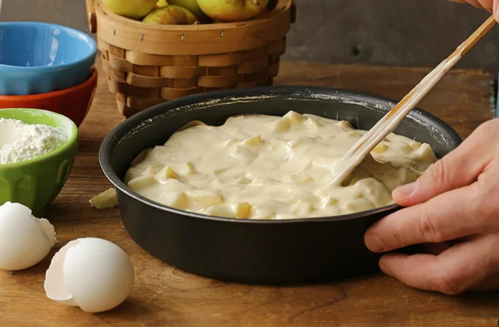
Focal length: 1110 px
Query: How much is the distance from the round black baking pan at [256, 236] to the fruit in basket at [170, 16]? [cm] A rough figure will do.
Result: 28
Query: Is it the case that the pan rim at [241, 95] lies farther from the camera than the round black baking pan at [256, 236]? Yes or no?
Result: yes
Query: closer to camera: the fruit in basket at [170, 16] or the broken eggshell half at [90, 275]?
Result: broken eggshell half
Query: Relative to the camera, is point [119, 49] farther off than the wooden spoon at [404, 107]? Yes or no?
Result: yes
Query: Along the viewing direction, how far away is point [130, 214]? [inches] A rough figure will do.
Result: 29
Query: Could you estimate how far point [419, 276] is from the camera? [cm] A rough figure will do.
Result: 69
